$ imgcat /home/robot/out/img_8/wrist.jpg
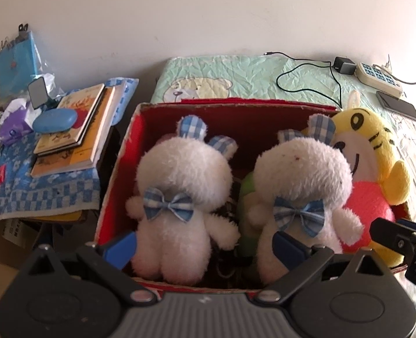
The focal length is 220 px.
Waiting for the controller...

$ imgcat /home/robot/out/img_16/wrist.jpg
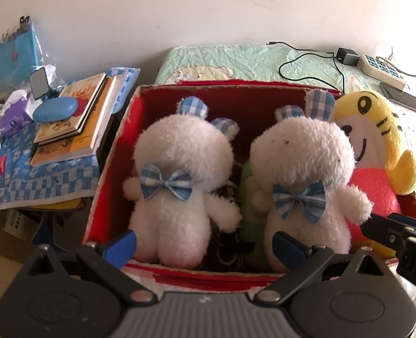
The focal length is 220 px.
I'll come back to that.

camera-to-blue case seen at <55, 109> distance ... 0.386 meters.
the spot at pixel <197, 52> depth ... 0.541 meters.
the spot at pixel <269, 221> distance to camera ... 0.162 meters.
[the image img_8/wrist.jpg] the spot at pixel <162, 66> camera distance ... 0.612 meters.
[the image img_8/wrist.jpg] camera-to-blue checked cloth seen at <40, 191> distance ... 0.360 meters.
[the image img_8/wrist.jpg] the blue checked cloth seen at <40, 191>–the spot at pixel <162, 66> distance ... 0.493 meters.
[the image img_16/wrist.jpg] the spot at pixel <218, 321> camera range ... 0.047 meters.
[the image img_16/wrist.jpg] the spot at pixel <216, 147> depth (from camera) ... 0.162 meters.
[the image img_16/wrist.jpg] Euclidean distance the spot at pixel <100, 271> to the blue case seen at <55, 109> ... 0.472 meters.
